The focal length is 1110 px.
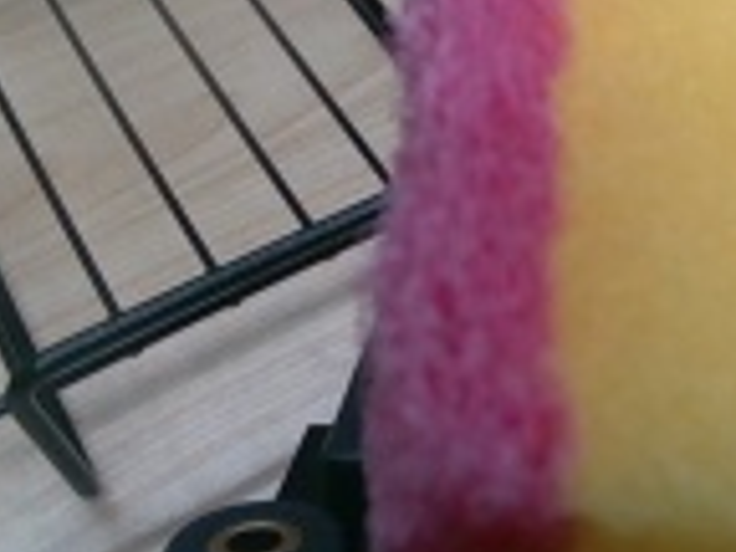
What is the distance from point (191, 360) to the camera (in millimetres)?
227

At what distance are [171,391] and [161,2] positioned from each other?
4.34 inches

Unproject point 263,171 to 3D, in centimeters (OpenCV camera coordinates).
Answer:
(-2.2, -2.3, 25.4)

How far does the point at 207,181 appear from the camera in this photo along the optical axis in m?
0.25

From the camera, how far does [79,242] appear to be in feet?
0.80

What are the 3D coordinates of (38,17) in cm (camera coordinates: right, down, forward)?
(-7.9, -6.3, 28.7)

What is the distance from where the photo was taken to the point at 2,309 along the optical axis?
23.5 cm

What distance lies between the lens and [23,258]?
0.802ft

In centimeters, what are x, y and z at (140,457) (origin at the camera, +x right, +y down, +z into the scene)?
(-4.2, 3.4, 21.6)

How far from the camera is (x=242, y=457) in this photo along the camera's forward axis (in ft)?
0.70

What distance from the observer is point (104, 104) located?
269 millimetres

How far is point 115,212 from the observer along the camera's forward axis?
250 millimetres

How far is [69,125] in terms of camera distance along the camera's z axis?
10.46 inches
